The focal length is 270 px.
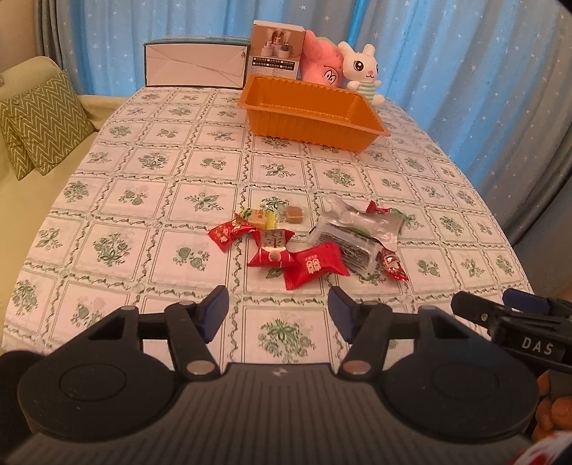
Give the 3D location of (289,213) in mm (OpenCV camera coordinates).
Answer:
(12, -16, 341)

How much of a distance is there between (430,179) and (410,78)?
0.592 metres

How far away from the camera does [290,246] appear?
31.6 cm

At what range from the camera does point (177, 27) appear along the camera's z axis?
76.8cm

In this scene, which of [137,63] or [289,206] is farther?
[137,63]

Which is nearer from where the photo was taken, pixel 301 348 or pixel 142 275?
pixel 301 348

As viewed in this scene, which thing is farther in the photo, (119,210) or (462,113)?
(462,113)

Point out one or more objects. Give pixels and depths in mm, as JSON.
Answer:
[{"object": "flat white box", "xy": [195, 68], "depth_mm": 574}, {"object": "pink plush", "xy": [322, 64], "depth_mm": 622}, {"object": "white rabbit toy", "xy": [361, 72], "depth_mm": 601}, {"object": "flatter red packet", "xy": [271, 256], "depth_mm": 269}, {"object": "small red foil sweet", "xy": [393, 267], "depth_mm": 293}, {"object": "red pillow pack", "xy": [315, 267], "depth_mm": 269}]

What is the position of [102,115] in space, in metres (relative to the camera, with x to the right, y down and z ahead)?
(-0.821, -0.512, 0.958)

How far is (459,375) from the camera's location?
0.157 ft

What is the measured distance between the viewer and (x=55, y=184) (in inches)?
29.50

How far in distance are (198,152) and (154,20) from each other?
2.869 ft

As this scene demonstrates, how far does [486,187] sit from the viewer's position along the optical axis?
3.360 ft

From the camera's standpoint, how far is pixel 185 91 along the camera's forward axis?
0.583 m

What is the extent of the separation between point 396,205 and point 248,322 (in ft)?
0.985

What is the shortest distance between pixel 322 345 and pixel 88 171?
415mm

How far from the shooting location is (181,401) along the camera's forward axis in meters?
0.046

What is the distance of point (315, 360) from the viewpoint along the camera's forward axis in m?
0.229
